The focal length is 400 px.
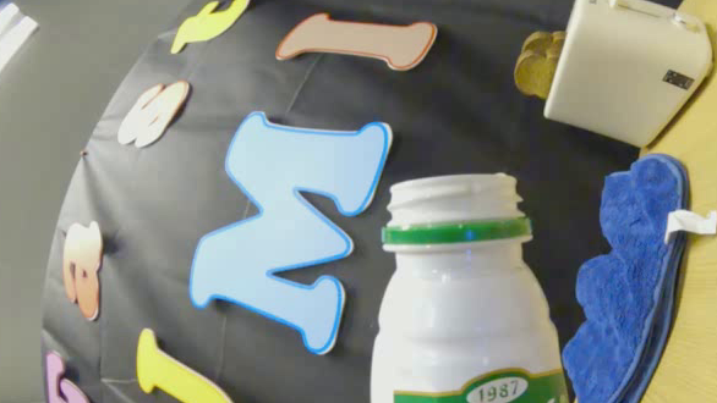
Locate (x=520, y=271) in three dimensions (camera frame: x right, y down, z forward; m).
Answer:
(0.040, 0.019, 0.089)

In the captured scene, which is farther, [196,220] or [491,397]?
[196,220]

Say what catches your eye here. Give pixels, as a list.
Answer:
- white water bottle [471,366]

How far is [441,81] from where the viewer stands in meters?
0.64

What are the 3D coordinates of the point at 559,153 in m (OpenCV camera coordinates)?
(0.300, -0.095, 0.542)

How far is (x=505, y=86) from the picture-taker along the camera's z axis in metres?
0.60

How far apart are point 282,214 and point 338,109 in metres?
0.23

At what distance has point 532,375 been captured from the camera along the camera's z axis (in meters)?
0.07

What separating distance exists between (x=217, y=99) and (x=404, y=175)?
0.48m

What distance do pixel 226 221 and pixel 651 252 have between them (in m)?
0.64

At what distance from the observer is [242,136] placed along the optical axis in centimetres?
72.2

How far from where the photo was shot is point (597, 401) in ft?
0.96

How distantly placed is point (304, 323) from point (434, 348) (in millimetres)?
528

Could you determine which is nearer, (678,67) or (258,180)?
(678,67)

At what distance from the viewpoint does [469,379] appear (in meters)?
0.07

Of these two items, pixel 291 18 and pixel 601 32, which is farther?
pixel 291 18

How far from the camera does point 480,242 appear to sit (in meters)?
0.09

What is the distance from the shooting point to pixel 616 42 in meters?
0.34
